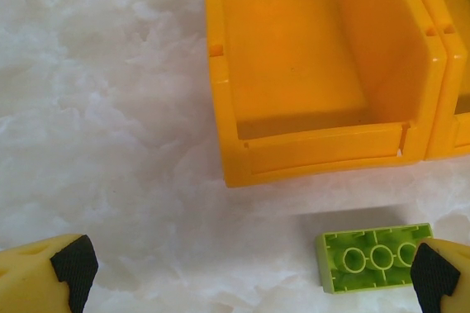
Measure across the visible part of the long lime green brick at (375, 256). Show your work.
True span ≈ 3.1 cm
Edges: (373, 229), (379, 288)
Span in pixels = √((379 − 373)² + (288 − 229)²) = 59 px
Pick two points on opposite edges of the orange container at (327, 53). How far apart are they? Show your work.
True span ≈ 12.0 cm
Edges: (209, 60), (442, 43)
Span in pixels = √((442 − 209)² + (60 − 43)²) = 234 px
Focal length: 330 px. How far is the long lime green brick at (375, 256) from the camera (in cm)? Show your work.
Distance from the camera = focal length × true span ÷ span in pixels = 330 × 3.1 ÷ 59 = 17.3 cm
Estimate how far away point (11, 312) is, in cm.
6.4
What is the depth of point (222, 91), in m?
0.159
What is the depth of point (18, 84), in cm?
23.7
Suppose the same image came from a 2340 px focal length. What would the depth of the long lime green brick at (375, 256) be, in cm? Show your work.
Distance from the camera = focal length × true span ÷ span in pixels = 2340 × 3.1 ÷ 59 = 122.9 cm
